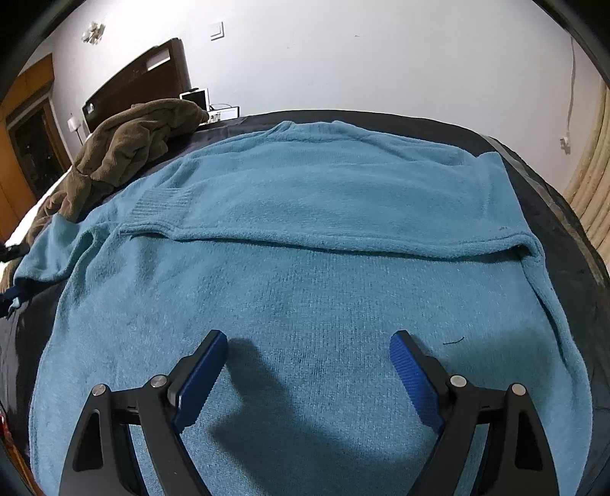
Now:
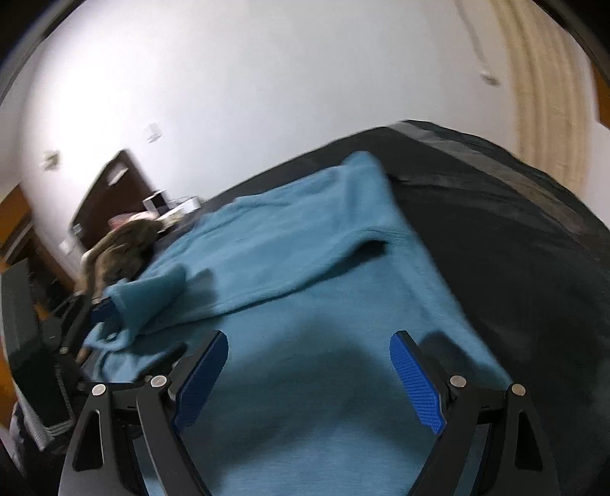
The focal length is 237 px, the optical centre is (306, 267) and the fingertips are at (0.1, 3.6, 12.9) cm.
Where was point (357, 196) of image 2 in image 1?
[496, 193]
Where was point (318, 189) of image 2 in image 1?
[444, 160]
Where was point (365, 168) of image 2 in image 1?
[501, 171]
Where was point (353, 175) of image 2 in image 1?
[491, 170]
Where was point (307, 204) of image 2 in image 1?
[436, 170]
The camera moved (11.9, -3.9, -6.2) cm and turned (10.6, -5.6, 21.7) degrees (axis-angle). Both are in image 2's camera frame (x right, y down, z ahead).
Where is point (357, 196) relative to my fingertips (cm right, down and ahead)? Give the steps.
In image 1: (496, 193)
Lens distortion: too large to triangulate
Depth by eye ≈ 22.9 cm
Right of the camera ≈ 5.2 cm
Down from the camera ≈ -7.2 cm
Offset = (right, down, depth) − fingertips = (5.2, -7.2, 22.9) − (0.1, 3.6, 12.9) = (5.1, -10.8, 10.0) cm
Between the fingers? no
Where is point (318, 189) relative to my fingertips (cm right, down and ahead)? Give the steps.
In image 1: (444, 160)
Lens distortion: too large to triangulate
Depth by eye ≈ 30.2 cm
Right of the camera ≈ 1.6 cm
Down from the camera ≈ -10.4 cm
Offset = (right, down, depth) − fingertips = (1.6, -10.4, 30.2) − (0.1, 3.6, 12.9) = (1.5, -14.0, 17.3) cm
Between the fingers? no
